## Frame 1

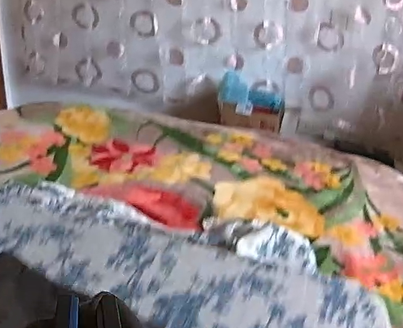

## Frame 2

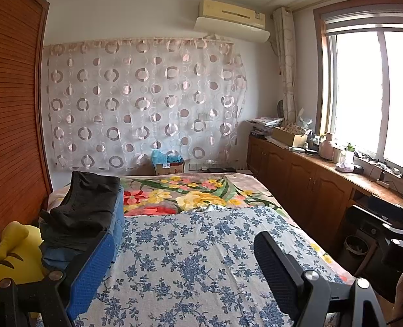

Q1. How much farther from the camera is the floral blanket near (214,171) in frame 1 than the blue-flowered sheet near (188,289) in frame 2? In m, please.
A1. 0.81 m

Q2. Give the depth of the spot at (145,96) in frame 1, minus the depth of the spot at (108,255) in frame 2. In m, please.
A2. 2.06 m

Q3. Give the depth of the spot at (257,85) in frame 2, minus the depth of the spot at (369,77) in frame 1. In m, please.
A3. 0.37 m

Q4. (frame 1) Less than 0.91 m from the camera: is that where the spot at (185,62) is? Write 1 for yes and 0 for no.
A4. 0

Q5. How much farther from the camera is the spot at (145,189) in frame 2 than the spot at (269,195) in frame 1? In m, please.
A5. 0.23 m

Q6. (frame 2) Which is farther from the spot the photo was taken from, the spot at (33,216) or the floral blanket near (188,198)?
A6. The floral blanket near (188,198)

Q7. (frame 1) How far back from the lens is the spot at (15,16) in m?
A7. Approximately 2.00 m

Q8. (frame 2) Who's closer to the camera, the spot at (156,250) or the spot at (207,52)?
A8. The spot at (156,250)

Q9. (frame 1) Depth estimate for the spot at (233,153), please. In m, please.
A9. Approximately 1.27 m

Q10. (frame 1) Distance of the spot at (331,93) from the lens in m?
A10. Approximately 2.00 m

